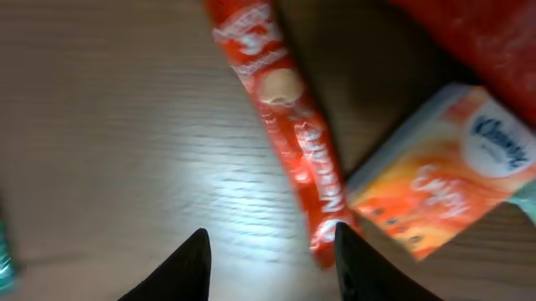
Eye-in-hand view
What vertical correction in the tool frame aligns the tool tip with the red Nescafe stick (meters)?
It's 0.035 metres up.

Check whether the red wrapper sits less than 0.08 metres away from the jaw tips.
No

hand lined up w/ the orange Kleenex pack to within 0.04 metres?
No

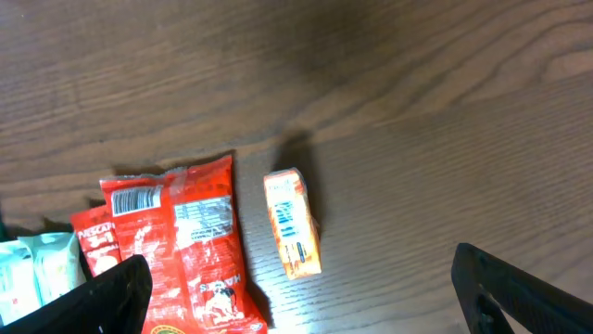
Check whether the red packet sits less than 0.1 metres away from the jaw tips.
No

hand lined up w/ the small orange box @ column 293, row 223 to within 0.04 metres?
No

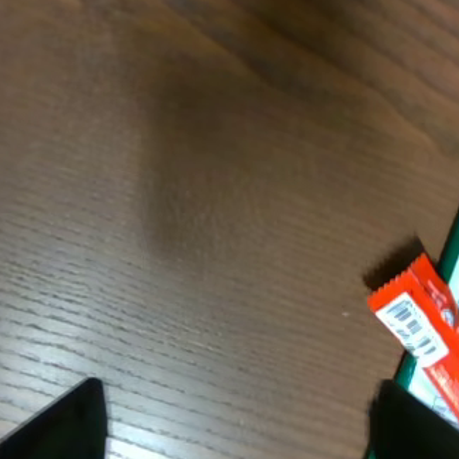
Check whether the stick @ column 458, row 362 sits less than 0.3 metres away from the jaw tips.
Yes

